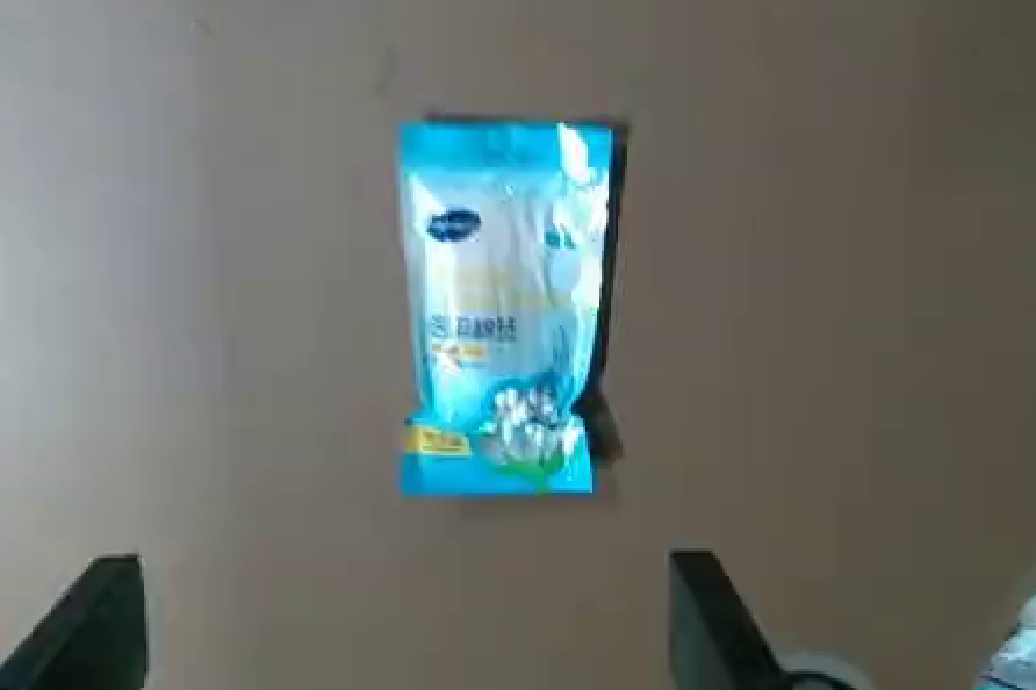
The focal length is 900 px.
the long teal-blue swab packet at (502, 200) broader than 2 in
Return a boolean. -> True
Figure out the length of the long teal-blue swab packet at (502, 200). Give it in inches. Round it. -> ~7 in
